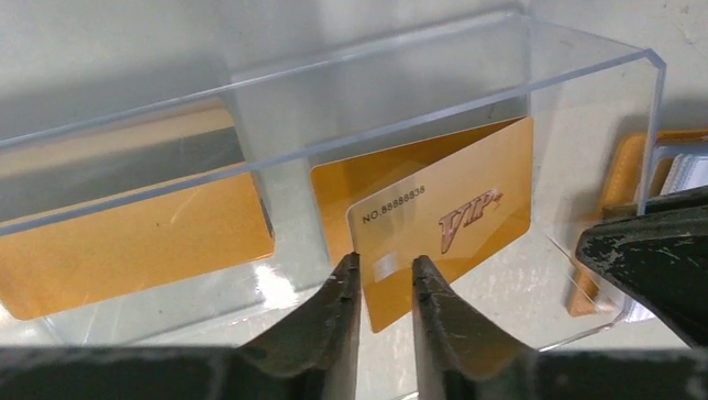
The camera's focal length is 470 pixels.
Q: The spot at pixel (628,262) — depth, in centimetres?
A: 13.2 centimetres
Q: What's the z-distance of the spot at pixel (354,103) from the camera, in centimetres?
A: 16.3 centimetres
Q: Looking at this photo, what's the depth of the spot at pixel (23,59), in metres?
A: 0.139 metres
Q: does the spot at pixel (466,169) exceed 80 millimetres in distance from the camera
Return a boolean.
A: True
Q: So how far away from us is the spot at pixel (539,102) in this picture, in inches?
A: 7.0 inches
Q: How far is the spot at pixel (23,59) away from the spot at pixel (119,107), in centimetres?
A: 2.5 centimetres
